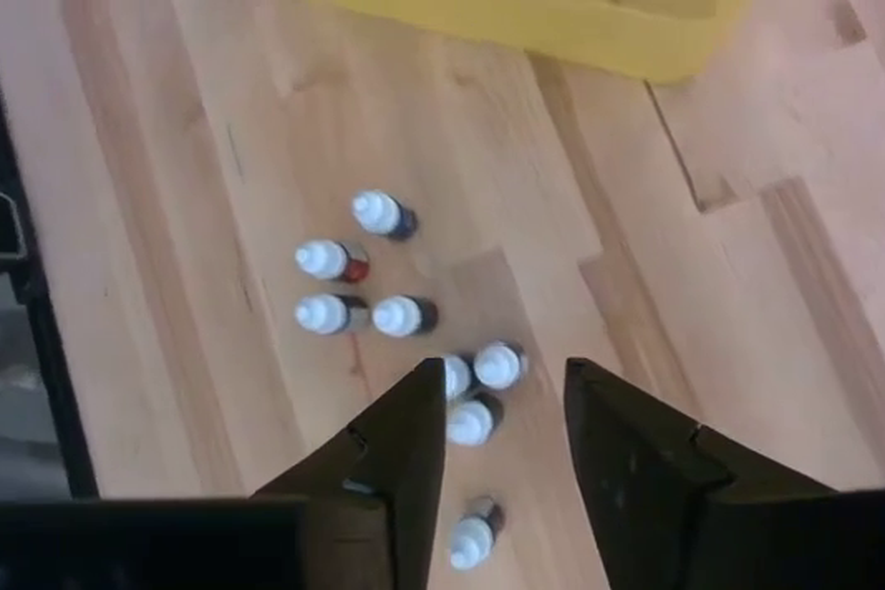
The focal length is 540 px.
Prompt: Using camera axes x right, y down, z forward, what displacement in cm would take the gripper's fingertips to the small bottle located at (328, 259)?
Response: -7.1, -3.5, 13.3

